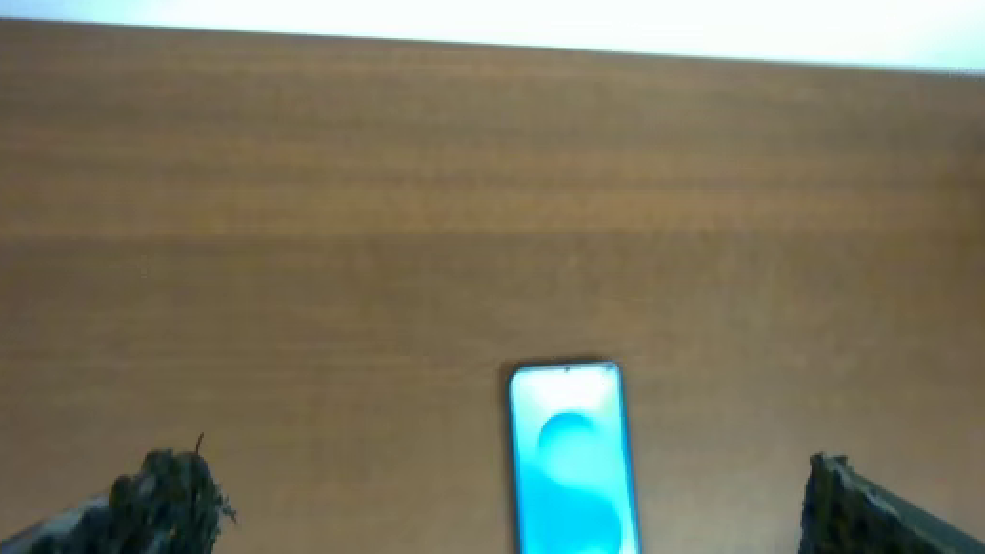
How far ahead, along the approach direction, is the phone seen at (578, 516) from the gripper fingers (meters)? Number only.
0.206

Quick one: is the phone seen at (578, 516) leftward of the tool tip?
no

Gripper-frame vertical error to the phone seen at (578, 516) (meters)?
down 0.231

